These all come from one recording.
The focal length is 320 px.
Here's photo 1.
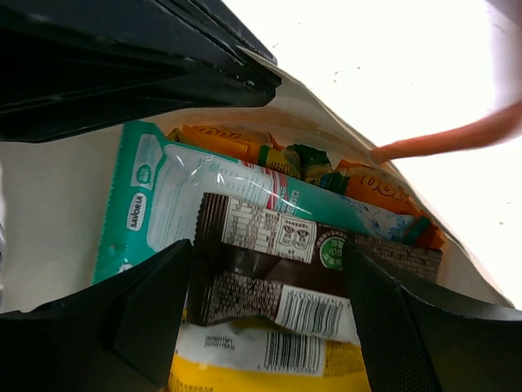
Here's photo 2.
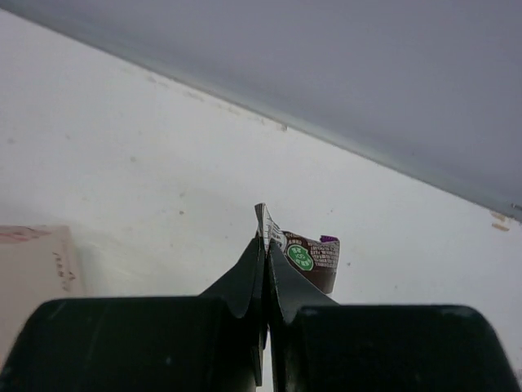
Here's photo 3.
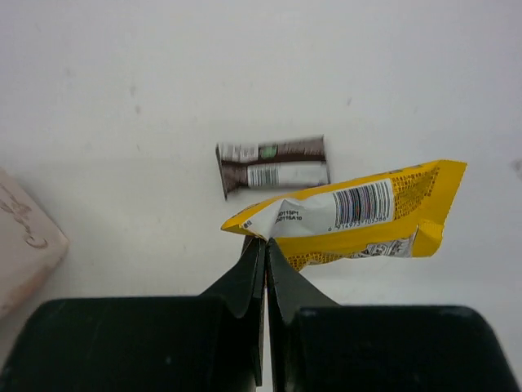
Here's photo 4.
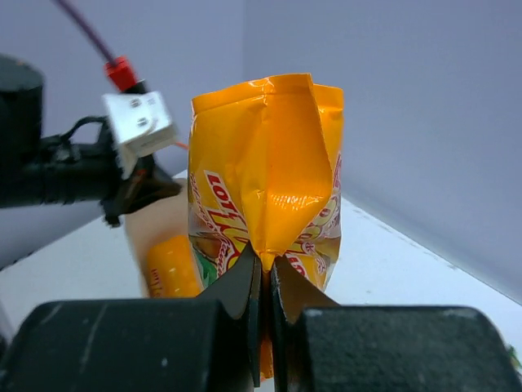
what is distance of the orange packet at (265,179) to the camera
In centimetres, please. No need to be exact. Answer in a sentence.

That's 12 centimeters.

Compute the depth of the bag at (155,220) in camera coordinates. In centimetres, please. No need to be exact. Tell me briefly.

Roughly 43 centimeters from the viewpoint.

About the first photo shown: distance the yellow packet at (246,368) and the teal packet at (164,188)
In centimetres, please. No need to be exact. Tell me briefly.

Close to 10 centimeters.

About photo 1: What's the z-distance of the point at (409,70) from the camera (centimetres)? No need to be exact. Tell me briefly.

About 42 centimeters.

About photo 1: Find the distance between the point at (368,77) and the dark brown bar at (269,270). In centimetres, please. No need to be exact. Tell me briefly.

Estimated: 36 centimeters.

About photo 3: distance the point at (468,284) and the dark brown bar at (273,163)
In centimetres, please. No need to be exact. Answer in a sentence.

That's roughly 23 centimeters.

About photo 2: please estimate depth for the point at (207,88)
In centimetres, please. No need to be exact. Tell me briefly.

Estimated at 54 centimeters.

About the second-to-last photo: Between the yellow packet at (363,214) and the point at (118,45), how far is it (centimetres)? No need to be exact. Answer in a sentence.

It comes to 40 centimeters.

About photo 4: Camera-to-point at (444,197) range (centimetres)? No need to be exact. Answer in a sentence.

It's 66 centimeters away.

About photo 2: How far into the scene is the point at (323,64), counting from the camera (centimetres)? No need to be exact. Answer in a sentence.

I'd estimate 46 centimeters.

